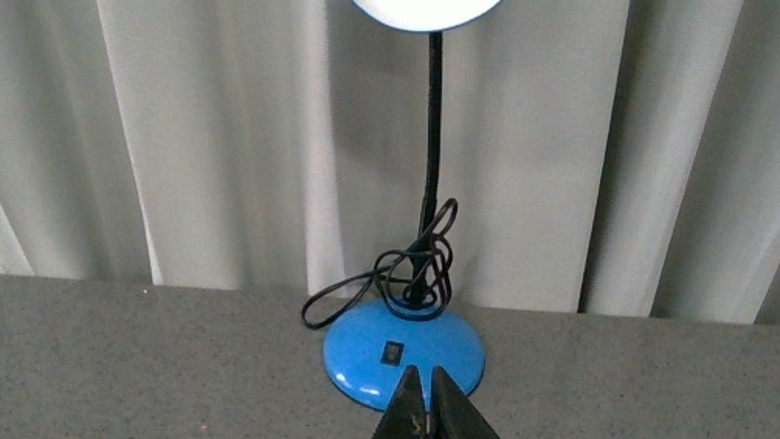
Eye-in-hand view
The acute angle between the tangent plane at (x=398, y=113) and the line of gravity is 6°.
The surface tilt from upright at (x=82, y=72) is 2°.
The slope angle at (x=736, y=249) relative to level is 89°.
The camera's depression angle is 29°.
